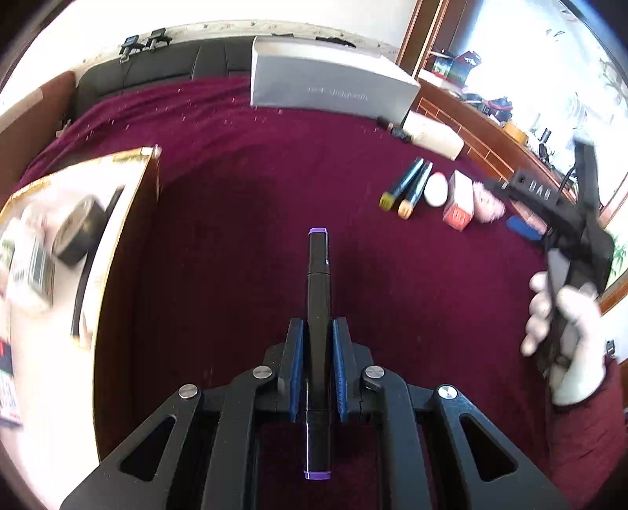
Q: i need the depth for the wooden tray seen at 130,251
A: 11.6 centimetres.
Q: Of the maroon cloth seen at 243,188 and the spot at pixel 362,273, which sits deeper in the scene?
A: The maroon cloth seen at 243,188.
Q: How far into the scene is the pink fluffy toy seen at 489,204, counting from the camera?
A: 24.2 centimetres.
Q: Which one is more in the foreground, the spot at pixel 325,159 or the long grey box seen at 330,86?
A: The spot at pixel 325,159.
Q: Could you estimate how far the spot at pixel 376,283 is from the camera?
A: 16.8 centimetres.
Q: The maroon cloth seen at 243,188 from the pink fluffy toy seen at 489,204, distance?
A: 28.9 centimetres.
